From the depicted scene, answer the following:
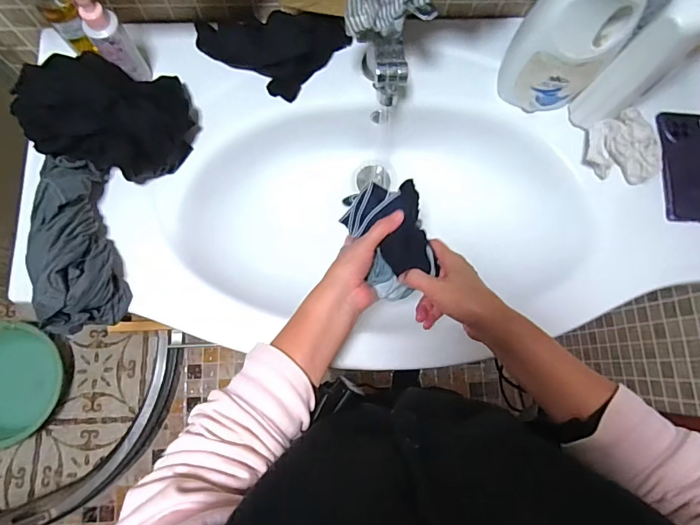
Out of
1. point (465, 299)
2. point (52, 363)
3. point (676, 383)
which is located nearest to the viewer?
point (465, 299)

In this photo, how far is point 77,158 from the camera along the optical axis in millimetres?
541

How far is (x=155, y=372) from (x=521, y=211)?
1166 millimetres

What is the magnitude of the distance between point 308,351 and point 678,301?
0.855 metres

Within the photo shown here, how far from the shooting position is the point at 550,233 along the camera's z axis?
628 millimetres

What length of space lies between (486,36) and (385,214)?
1.252 feet

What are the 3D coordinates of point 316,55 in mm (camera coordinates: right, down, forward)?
(-49, -303, 643)

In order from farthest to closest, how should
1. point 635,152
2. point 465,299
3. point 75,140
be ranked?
point 635,152, point 75,140, point 465,299

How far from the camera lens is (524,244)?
64.4cm

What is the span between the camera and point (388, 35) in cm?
57.7

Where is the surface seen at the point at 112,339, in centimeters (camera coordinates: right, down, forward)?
(-75.8, 24.5, 136.7)

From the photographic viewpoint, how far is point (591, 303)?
57.5 centimetres

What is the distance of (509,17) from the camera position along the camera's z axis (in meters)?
0.677

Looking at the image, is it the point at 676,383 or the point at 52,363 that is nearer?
the point at 676,383

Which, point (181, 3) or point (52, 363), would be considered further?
point (52, 363)

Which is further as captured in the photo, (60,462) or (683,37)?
(60,462)

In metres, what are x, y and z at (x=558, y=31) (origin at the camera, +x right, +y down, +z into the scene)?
(0.242, -0.268, 0.513)

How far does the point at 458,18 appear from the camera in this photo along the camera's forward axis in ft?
2.256

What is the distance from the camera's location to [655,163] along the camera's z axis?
0.597 m

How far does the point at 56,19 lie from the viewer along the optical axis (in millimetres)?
571

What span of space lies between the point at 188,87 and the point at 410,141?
34.4cm

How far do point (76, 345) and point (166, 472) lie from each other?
50.86 inches

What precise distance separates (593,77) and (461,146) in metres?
0.191
